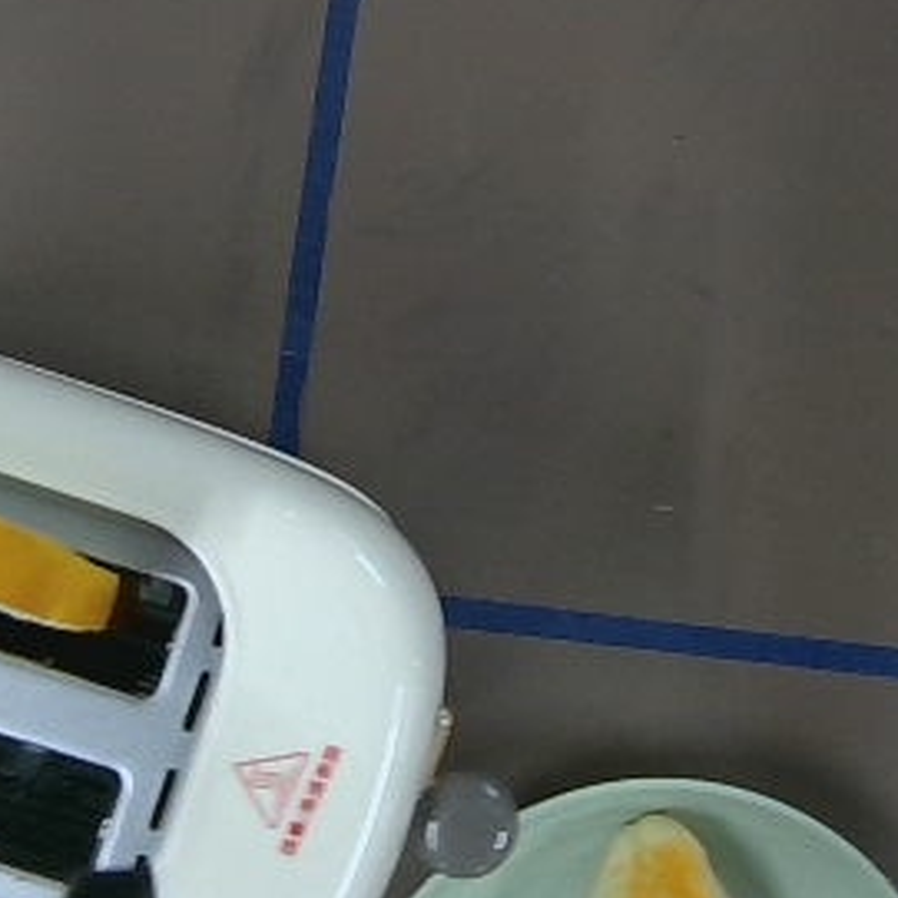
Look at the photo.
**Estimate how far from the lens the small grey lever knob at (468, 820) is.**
Approximately 35.3 cm

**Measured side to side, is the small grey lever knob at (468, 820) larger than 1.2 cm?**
Yes

